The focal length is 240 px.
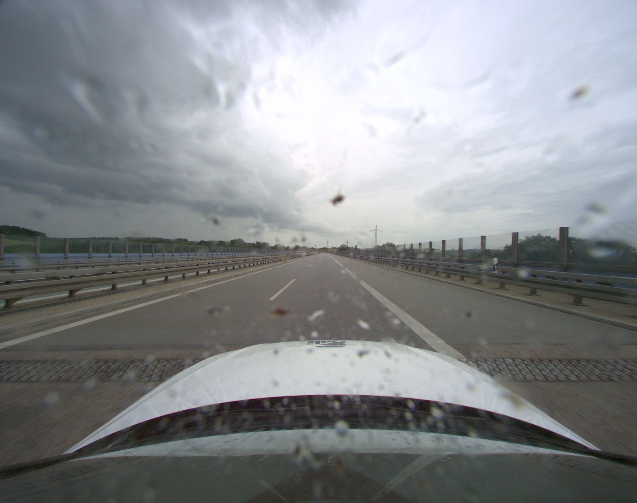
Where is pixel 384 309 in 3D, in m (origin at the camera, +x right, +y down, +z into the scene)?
(1.59, 1.51, 6.10)

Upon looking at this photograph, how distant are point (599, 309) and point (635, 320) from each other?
102 cm

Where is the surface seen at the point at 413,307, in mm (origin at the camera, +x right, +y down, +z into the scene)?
(2420, 1508, 6349)

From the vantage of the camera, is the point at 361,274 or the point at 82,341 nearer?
the point at 82,341

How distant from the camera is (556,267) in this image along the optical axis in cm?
824

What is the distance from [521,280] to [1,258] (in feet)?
97.3

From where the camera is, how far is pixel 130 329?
4.76m

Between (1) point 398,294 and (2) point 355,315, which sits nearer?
(2) point 355,315

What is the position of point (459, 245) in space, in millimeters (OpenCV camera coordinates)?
(7956, -250, 13873)

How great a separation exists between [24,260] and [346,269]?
24.2 m

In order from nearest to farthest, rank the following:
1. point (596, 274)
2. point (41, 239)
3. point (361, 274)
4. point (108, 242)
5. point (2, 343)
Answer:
point (2, 343)
point (596, 274)
point (361, 274)
point (41, 239)
point (108, 242)

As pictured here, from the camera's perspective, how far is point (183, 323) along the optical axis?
5.18m

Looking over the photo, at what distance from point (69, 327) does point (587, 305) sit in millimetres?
12049

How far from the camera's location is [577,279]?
6.33 meters

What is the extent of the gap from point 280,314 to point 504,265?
1032cm

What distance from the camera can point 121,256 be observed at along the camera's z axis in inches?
1013

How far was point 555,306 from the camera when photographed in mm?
6082

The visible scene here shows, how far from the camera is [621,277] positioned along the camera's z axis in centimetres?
535

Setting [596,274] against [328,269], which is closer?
[596,274]

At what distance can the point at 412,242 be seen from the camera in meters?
21.8

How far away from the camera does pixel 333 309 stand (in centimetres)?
618

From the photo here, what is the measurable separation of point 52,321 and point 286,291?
610 cm

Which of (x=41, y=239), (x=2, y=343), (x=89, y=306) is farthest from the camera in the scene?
(x=41, y=239)
